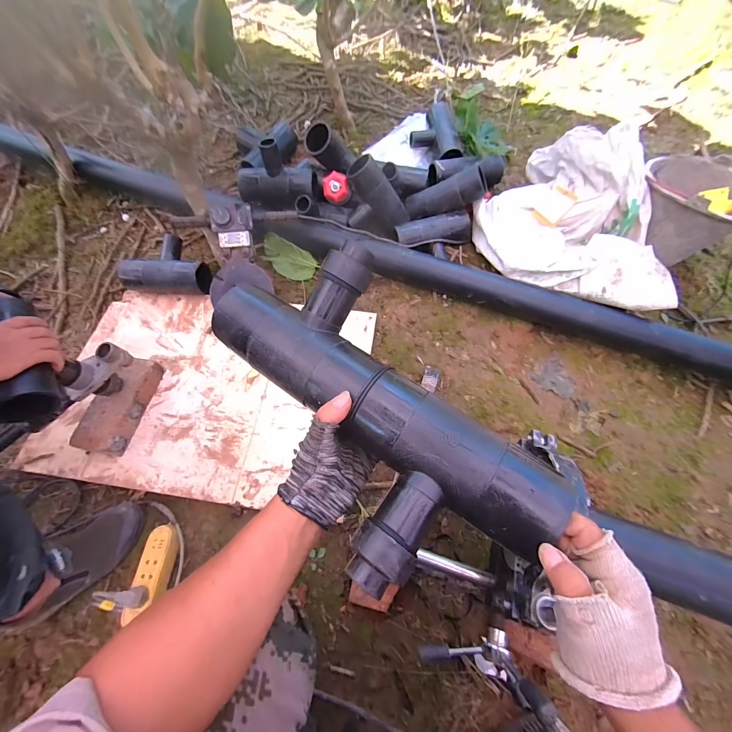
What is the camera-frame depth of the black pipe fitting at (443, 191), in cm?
98.2
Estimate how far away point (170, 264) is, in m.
0.92
